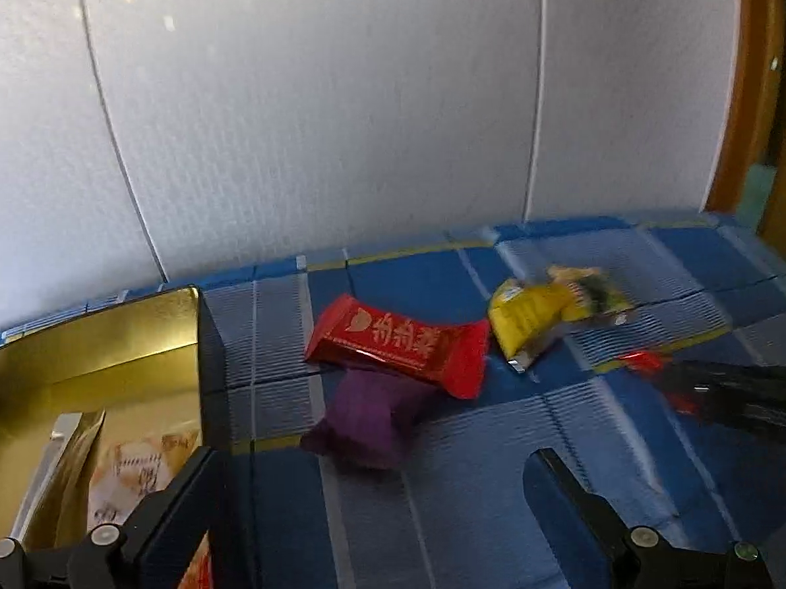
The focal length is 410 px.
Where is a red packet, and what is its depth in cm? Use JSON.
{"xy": [397, 342], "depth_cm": 24.6}
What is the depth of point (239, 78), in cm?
26.6
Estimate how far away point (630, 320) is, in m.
0.266
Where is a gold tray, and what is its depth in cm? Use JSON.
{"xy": [48, 338], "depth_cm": 23.5}
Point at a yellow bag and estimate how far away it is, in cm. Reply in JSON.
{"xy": [543, 309], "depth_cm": 23.9}
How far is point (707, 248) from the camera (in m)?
0.332
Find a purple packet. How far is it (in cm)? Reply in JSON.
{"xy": [368, 421], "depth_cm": 19.3}
